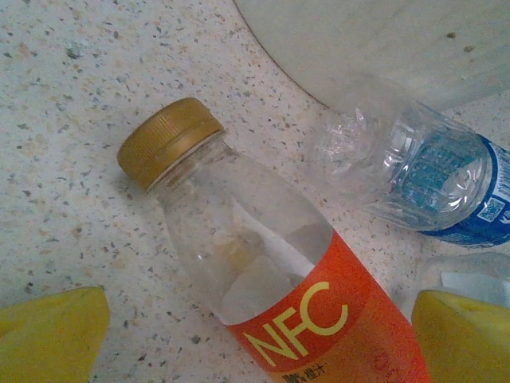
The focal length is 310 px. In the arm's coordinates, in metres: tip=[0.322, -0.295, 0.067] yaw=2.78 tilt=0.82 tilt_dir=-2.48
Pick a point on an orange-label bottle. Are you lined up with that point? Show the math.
Orange-label bottle: pixel (319, 319)
Going straight down, the gripper lands at: (239, 299)
Error right in the image ≈ 0.021 m
Error up in the image ≈ -0.006 m
Image right, in the arm's axes = (cos(yaw), sin(yaw)) = (cos(2.78), sin(2.78)) = (-0.935, 0.354)
Image up, in the arm's axes = (-sin(yaw), cos(yaw)) = (-0.354, -0.935)
Move = error right · image right + error up · image up = 0.021 · (-0.935, 0.354) + (-0.006) · (-0.354, -0.935) = (-0.018, 0.013) m
New position = tip + move = (0.322, -0.295) + (-0.018, 0.013) = (0.304, -0.282) m
Distance to move = √((-0.018)² + 0.013²) = 0.022 m
Lined up (within 0.02 m)? 0.022 ≥ 0.02, so no
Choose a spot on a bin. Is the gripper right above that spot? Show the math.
Bin: pixel (382, 41)
Going straight down, the gripper lands at: (239, 299)
Error right in the image ≈ 0.058 m
Error up in the image ≈ 0.106 m
Image right, in the arm's axes = (cos(yaw), sin(yaw)) = (cos(2.78), sin(2.78)) = (-0.935, 0.354)
Image up, in the arm's axes = (-sin(yaw), cos(yaw)) = (-0.354, -0.935)
Move = error right · image right + error up · image up = 0.058 · (-0.935, 0.354) + 0.106 · (-0.354, -0.935) = (-0.092, -0.079) m
New position = tip + move = (0.322, -0.295) + (-0.092, -0.079) = (0.230, -0.374) m
Distance to move = √((-0.092)² + (-0.079)²) = 0.121 m
Lined up (within 0.02 m)? 0.121 ≥ 0.02, so no
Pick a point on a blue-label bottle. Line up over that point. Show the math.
Blue-label bottle: pixel (446, 183)
Going straight down, the gripper lands at: (239, 299)
Error right in the image ≈ 0.105 m
Error up in the image ≈ 0.048 m
Image right, in the arm's axes = (cos(yaw), sin(yaw)) = (cos(2.78), sin(2.78)) = (-0.935, 0.354)
Image up, in the arm's axes = (-sin(yaw), cos(yaw)) = (-0.354, -0.935)
Move = error right · image right + error up · image up = 0.105 · (-0.935, 0.354) + 0.048 · (-0.354, -0.935) = (-0.115, -0.008) m
New position = tip + move = (0.322, -0.295) + (-0.115, -0.008) = (0.207, -0.303) m
Distance to move = √((-0.115)² + (-0.008)²) = 0.115 m
Lined up to begin with (within 0.02 m)? 0.115 ≥ 0.02, so no
